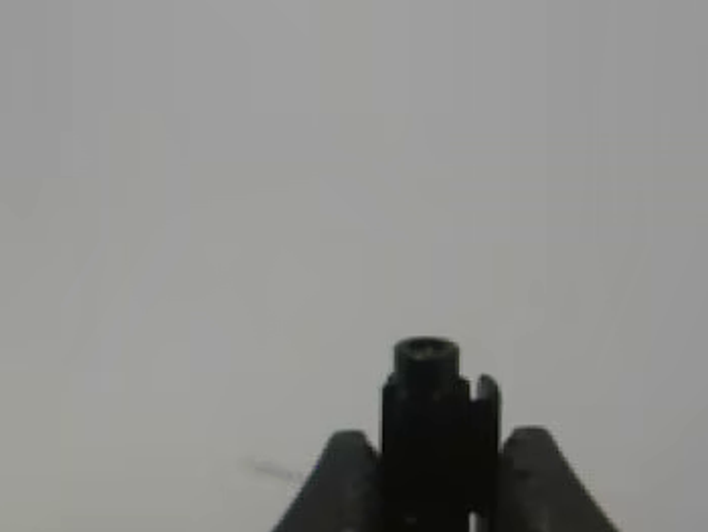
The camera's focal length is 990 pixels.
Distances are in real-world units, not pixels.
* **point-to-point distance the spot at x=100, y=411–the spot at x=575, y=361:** 0.171 meters
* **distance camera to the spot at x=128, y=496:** 0.349 meters
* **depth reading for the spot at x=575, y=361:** 0.257 meters
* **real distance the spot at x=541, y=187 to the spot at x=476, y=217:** 0.019 meters
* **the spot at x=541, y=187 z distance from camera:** 0.252 meters
